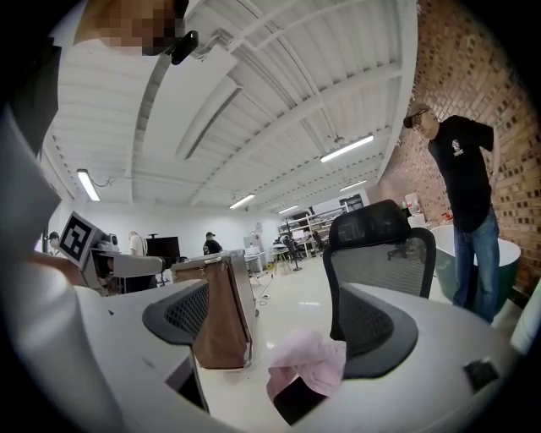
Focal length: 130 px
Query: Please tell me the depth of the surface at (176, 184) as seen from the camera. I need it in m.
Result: 2.76
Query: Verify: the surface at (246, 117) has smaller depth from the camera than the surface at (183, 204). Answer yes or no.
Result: yes
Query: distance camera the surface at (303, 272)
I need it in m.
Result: 3.57
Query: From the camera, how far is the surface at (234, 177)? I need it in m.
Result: 3.28
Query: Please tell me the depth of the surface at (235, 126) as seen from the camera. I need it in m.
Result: 1.76
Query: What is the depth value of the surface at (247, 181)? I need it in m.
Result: 3.68
